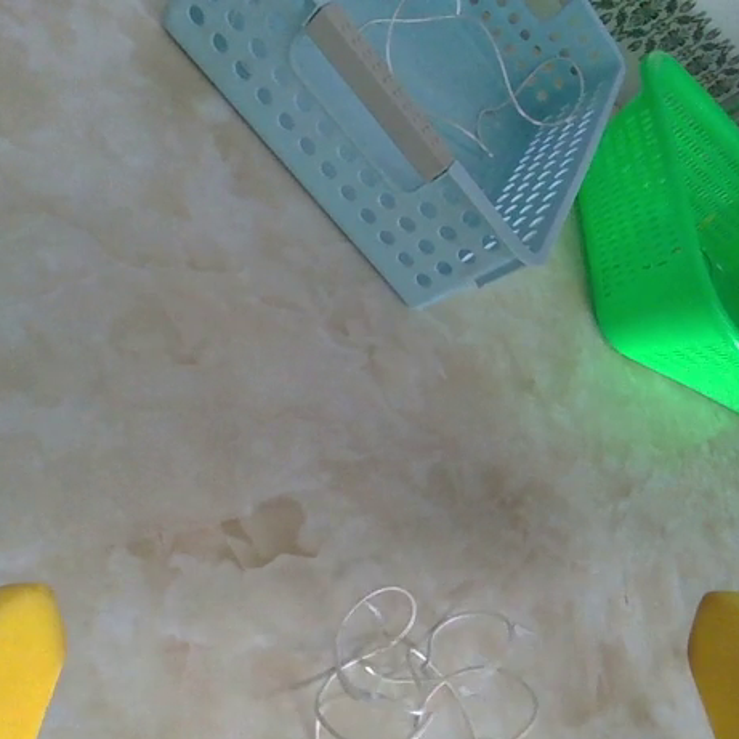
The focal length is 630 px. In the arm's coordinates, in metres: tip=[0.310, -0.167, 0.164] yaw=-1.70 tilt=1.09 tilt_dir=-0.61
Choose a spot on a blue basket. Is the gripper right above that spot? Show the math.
Blue basket: pixel (350, 193)
Where the gripper would land: (58, 652)
Gap right in the picture ≈ 0.084 m
Gap up in the picture ≈ 0.215 m
Picture right, in the arm's axes = (cos(yaw), sin(yaw)) = (cos(-1.70), sin(-1.70)) = (-0.129, -0.992)
Picture up, in the arm's axes = (-sin(yaw), cos(yaw)) = (0.992, -0.129)
Move = gap right * picture right + gap up * picture up = 0.084 * (-0.129, -0.992) + 0.215 * (0.992, -0.129) = (0.202, -0.111) m
Target = tip + move = (0.310, -0.167) + (0.202, -0.111) = (0.512, -0.278) m
Distance to move = sqrt(0.202^2 + (-0.111)^2) = 0.230 m
Lined up (within 0.02 m)? 0.230 >= 0.02, so no
